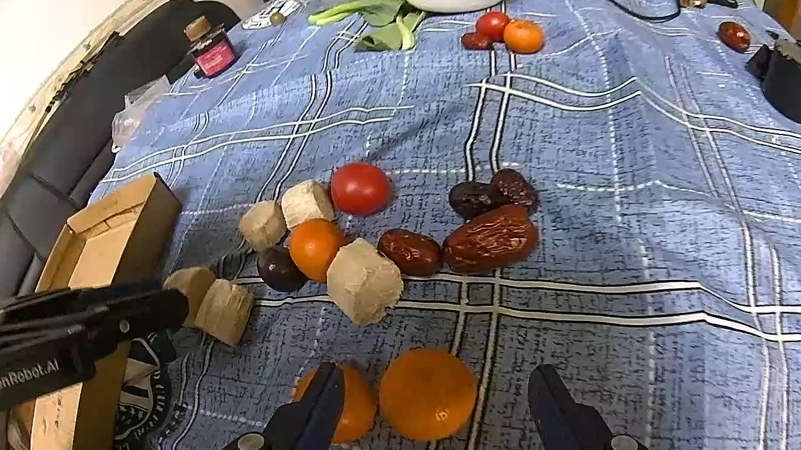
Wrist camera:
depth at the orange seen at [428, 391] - 0.125 m
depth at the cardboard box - 0.266 m
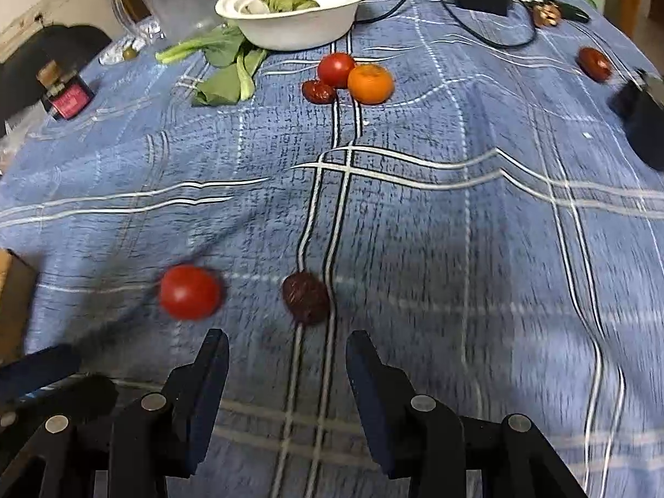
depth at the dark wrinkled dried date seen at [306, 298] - 0.156 m
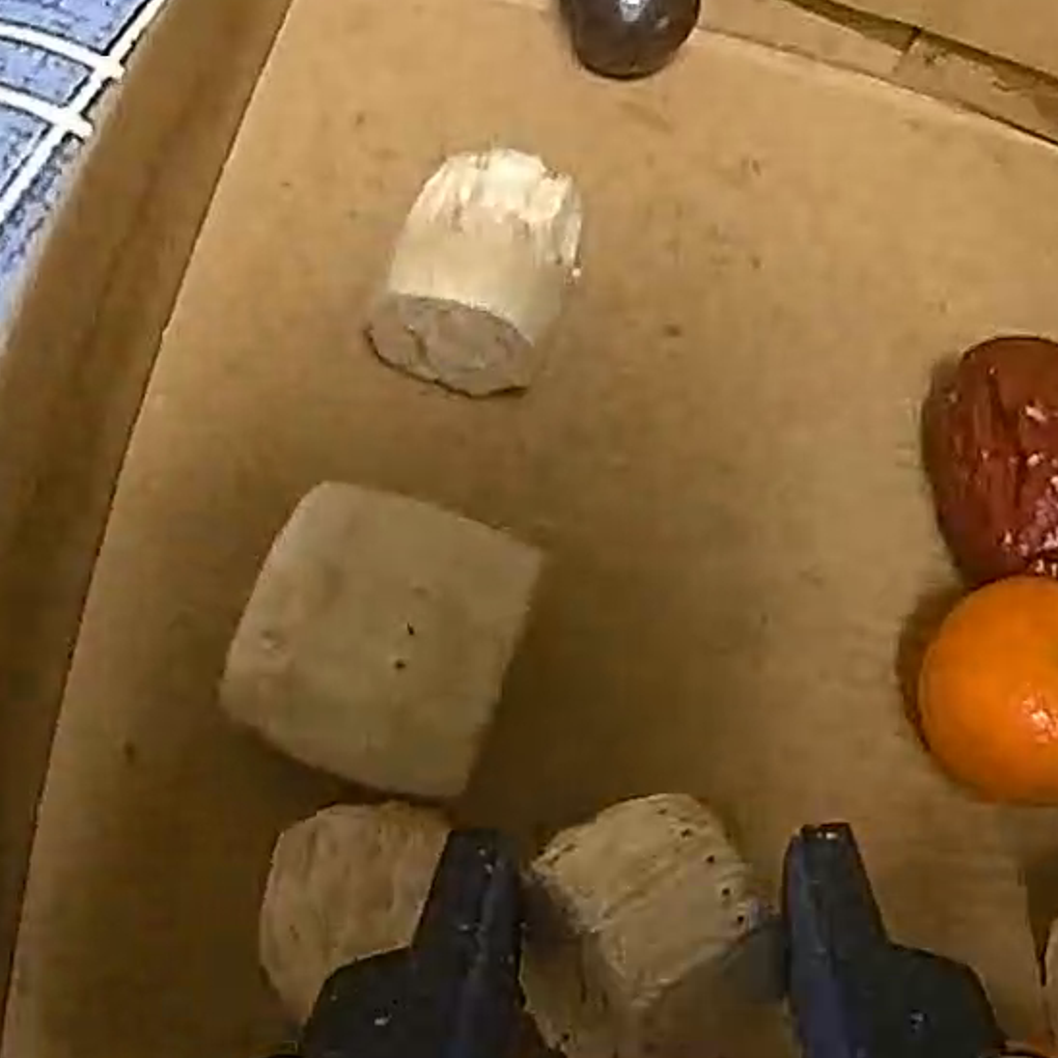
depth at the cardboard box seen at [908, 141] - 0.233 m
